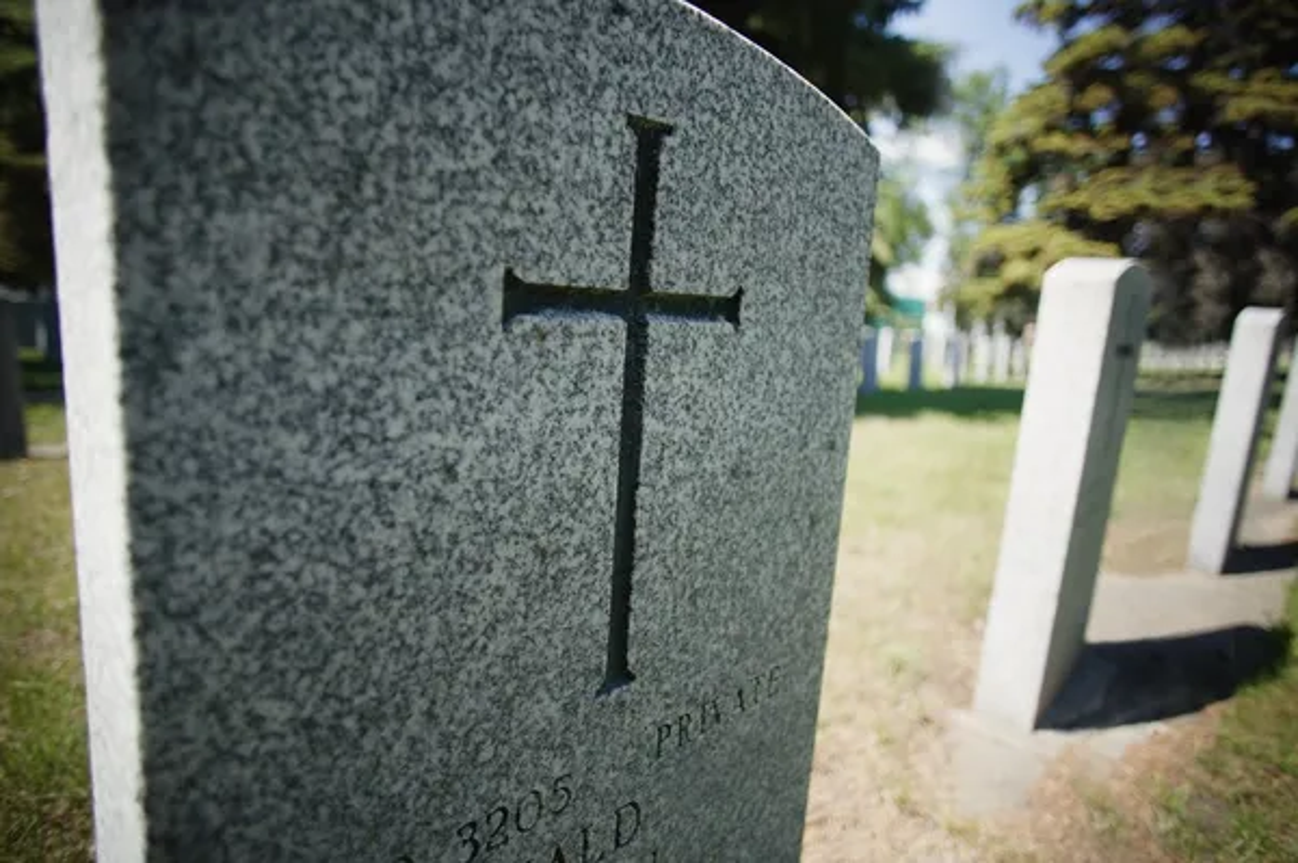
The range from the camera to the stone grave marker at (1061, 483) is 1.196 meters.
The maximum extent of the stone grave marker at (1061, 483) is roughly 0.740 meters.
